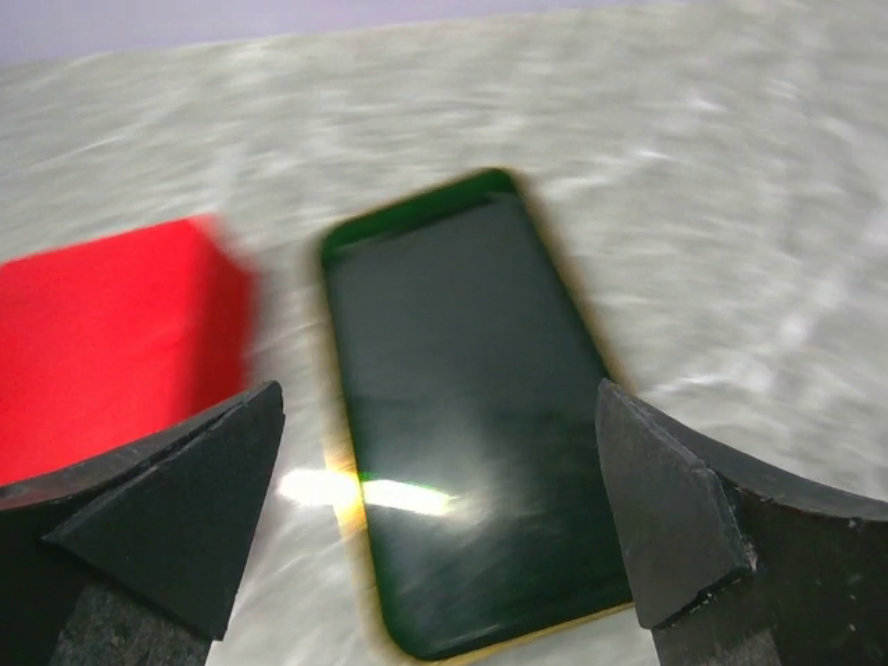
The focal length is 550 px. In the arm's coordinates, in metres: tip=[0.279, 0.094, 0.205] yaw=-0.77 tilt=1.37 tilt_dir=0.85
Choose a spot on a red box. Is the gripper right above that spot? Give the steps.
Red box: at (125, 329)
Going straight down, the gripper lands at: (523, 514)
Offset right in the image ≈ -0.251 m
Offset up in the image ≈ 0.115 m
Image right, in the arm's axes = (cos(yaw), sin(yaw)) = (cos(-0.77), sin(-0.77)) = (0.718, -0.696)
Image up, in the arm's axes = (-sin(yaw), cos(yaw)) = (0.696, 0.718)
Move = offset right × image right + offset up × image up = -0.251 × (0.718, -0.696) + 0.115 × (0.696, 0.718) = (-0.100, 0.257) m
Target = tip + move = (0.279, 0.094) + (-0.100, 0.257) = (0.179, 0.351) m
Distance to move = √((-0.100)² + 0.257²) = 0.276 m
Lined up (within 0.02 m)? 0.276 ≥ 0.02, so no
